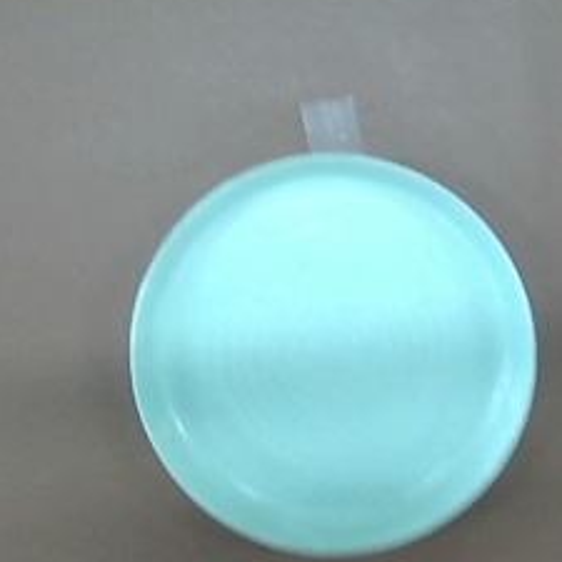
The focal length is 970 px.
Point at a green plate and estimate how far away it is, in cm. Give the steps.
Position in the image: (330, 335)
Opposite edges: (189, 212), (475, 498)
Size in the image = sqrt((475 - 189)^2 + (498 - 212)^2) = 404 px
True size ≈ 18.6 cm
Depth = focal length * true size / size in the image = 970 * 18.6 / 404 = 44.7 cm
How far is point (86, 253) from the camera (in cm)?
44.7
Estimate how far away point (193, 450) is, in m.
0.453
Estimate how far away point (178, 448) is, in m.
0.452
